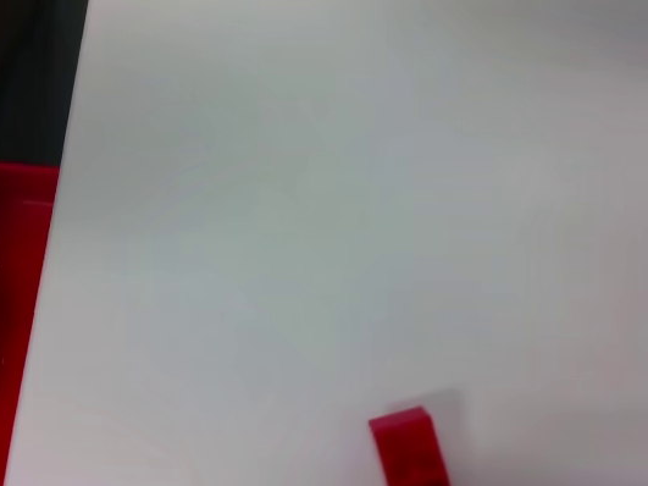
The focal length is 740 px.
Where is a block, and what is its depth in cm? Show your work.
Position in the image: (413, 457)
Edge pixels: (383, 471), (442, 454)
Apparent size = √((442 − 383)² + (471 − 454)²) = 61 px
Physical size ≈ 1.6 cm
Depth = focal length × physical size ÷ apparent size = 740 × 1.6 ÷ 61 = 19.4 cm
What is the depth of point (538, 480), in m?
0.200
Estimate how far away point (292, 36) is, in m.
0.240
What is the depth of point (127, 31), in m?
0.246
